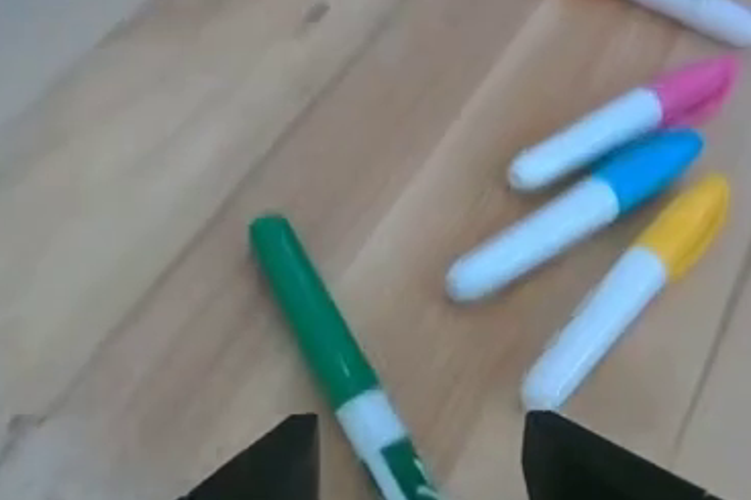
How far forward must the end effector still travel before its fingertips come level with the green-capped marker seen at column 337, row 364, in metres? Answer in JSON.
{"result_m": 0.028}

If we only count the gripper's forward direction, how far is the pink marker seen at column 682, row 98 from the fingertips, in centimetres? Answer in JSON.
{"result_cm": 10.0}

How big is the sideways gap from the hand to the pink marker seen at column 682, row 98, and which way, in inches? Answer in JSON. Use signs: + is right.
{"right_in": 3.1}

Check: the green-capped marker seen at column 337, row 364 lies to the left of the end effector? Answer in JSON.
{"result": true}

